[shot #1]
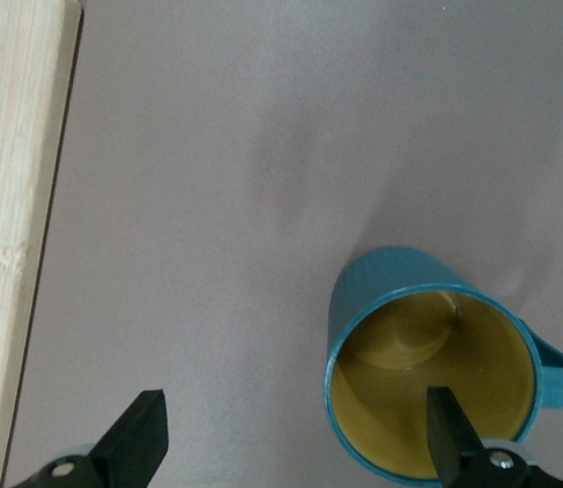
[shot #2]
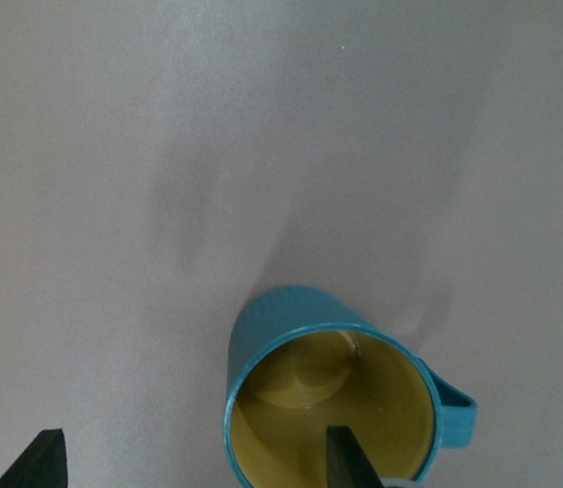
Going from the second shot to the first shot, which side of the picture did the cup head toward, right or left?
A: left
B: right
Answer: B: right
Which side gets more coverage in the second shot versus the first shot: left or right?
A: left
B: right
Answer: B: right
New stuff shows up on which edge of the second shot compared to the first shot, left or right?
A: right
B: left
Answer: A: right
